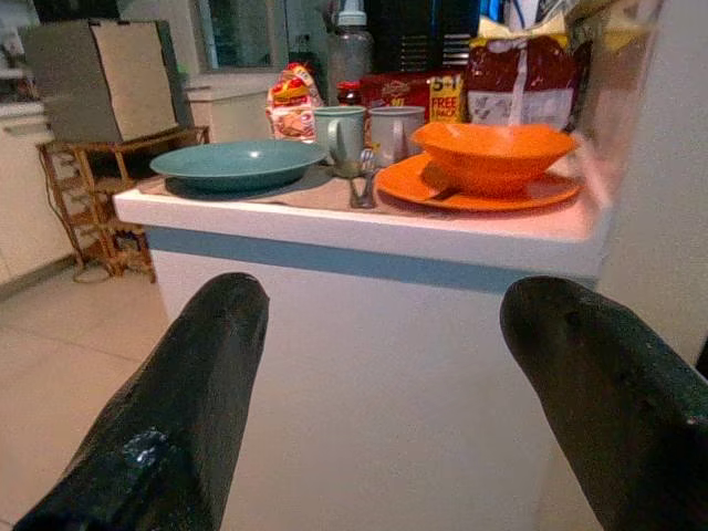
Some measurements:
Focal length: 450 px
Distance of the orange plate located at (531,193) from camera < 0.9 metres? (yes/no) yes
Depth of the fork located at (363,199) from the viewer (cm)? 49.8 centimetres
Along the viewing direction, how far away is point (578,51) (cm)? 63.4 centimetres
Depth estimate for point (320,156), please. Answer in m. 0.578 metres
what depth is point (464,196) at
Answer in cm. 48.3 centimetres
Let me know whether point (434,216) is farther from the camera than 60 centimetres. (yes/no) no
